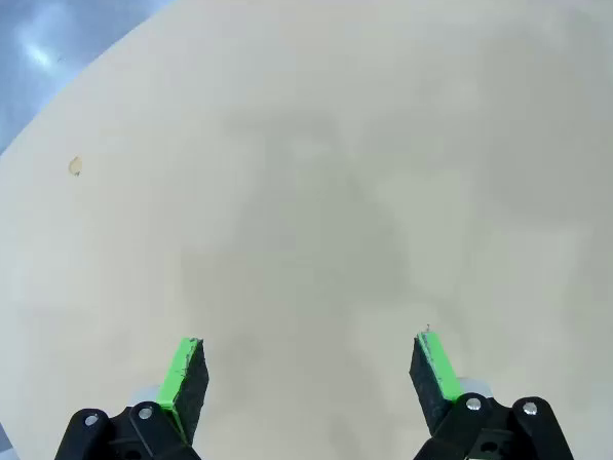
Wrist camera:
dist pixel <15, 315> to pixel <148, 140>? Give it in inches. 8.8 in
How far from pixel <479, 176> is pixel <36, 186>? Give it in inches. 15.7 in
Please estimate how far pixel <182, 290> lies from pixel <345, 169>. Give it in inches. 5.9 in
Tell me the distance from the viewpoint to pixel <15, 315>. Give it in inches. 11.2 in
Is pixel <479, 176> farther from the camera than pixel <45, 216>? No
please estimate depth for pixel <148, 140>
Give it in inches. 11.4 in
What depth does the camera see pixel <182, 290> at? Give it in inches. 10.5 in
